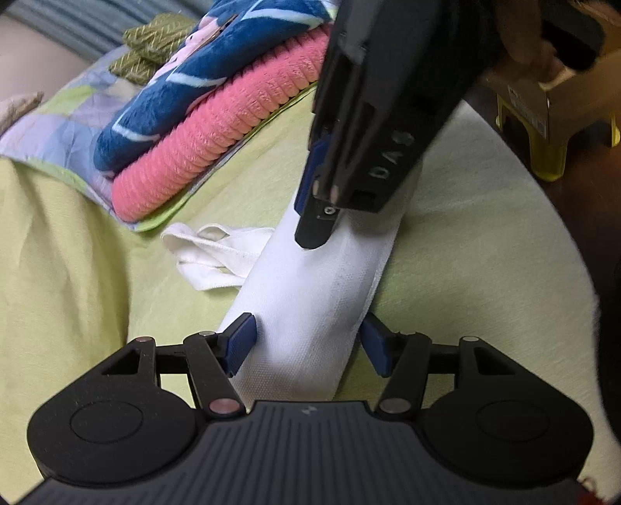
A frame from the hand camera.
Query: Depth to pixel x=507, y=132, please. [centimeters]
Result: 51.9 cm, roughly.
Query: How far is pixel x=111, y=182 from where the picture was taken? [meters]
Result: Its depth is about 0.470 m.
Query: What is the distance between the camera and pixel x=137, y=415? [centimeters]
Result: Approximately 5.1 cm.
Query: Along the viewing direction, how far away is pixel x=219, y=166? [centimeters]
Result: It's roughly 42.1 cm from the lens.
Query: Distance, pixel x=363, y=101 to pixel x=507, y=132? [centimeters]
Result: It comes to 66.3 cm.
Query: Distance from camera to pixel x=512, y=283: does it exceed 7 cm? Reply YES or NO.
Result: YES
